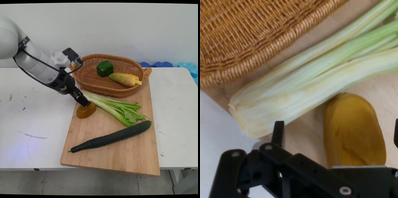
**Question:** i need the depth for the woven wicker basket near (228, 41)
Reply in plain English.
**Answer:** About 28.3 cm.

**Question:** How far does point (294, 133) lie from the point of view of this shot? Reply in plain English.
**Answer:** Maybe 26.6 cm.

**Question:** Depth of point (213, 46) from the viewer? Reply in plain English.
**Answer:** About 28.0 cm from the camera.

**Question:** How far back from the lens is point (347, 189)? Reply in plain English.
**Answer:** About 9.4 cm from the camera.

